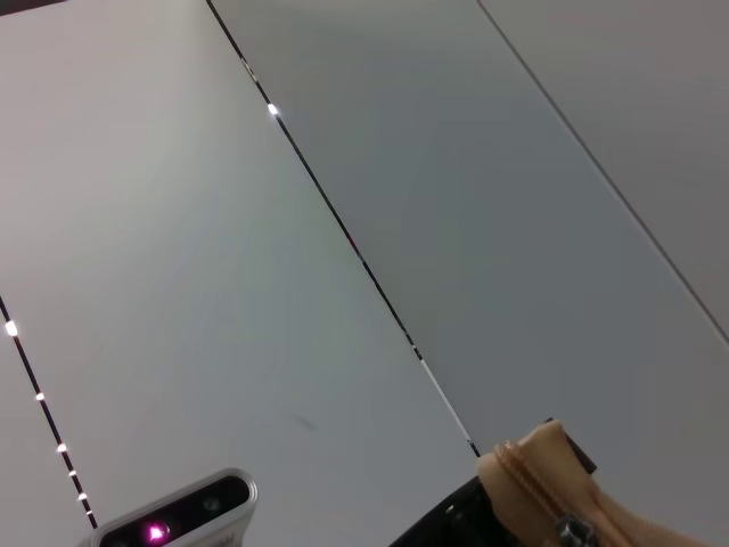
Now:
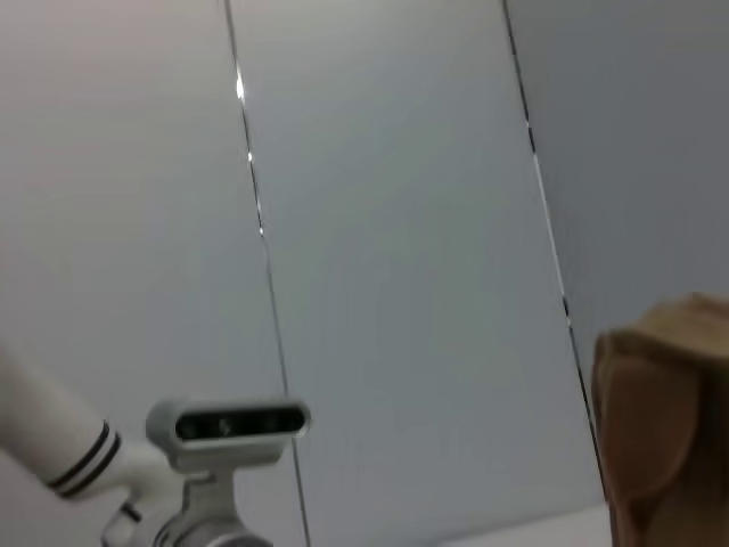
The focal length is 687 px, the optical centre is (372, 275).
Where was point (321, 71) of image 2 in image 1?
[119, 306]
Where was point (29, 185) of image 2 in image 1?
out of view
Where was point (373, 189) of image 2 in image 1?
[218, 419]
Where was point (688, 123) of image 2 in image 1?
[520, 251]
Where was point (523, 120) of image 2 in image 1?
[366, 278]
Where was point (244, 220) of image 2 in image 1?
[65, 521]
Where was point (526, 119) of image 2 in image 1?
[369, 275]
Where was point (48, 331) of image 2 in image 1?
out of view
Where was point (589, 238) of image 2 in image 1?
[477, 390]
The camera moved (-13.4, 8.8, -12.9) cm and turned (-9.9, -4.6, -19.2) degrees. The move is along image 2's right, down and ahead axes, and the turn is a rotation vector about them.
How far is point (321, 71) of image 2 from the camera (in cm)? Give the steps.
Match in image 1: (119, 306)
Lens distortion: small
Corrected for the turn = (119, 306) rotated by (9.9, 4.6, 19.2) degrees = (199, 114)
Disparity in x = 199 − 321 = -122 px
Pixels from centre = 199 − 372 = -173 px
Depth = (focal length × move right − pixels from centre × move ahead) ÷ disparity = (687 × (-13.4) − (-173) × (-12.9)) ÷ (-122) = (-9205.8 − 2231.7) ÷ (-122) = -11437.5 ÷ (-122) = 93.8 cm
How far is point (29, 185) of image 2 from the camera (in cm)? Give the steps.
Match in image 1: out of view, so can't triangulate
Estimated depth ≈ 82.2 cm
